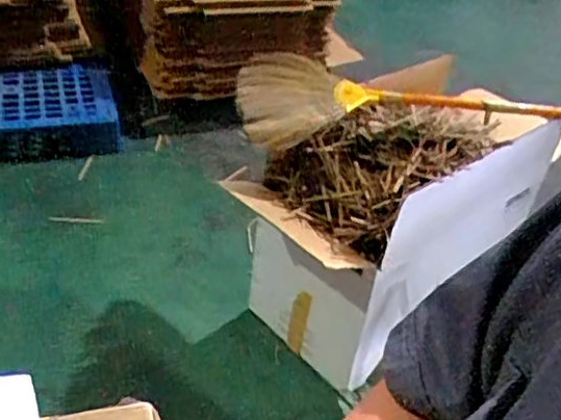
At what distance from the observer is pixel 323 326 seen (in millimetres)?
1657

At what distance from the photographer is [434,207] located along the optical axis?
139.7 cm

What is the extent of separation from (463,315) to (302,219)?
40.56 inches

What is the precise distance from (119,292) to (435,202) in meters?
0.978

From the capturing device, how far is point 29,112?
7.854 ft

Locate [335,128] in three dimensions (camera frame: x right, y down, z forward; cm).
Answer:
(13.4, -19.9, 156.1)

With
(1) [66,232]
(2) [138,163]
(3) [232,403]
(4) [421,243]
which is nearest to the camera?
(4) [421,243]

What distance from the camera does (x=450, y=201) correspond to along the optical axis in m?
1.422

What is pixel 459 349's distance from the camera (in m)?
0.388

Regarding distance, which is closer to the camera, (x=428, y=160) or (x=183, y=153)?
(x=428, y=160)

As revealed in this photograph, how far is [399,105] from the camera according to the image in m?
1.718

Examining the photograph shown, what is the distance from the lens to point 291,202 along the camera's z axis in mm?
1464

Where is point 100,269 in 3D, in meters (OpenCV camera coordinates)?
(-0.515, 0.171, 1.818)

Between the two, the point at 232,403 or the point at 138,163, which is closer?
the point at 232,403

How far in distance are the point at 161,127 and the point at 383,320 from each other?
1465 millimetres

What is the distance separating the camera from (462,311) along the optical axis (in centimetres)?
39.8

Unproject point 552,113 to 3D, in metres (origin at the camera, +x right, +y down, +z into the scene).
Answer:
(0.711, -0.252, 1.702)

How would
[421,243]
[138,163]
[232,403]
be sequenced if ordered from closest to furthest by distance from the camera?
[421,243] → [232,403] → [138,163]

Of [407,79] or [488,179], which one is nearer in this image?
[488,179]

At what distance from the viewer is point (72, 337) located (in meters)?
1.627

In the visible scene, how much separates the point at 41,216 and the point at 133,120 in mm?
852

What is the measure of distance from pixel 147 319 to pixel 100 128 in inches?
47.13

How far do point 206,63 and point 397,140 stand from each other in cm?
149.8
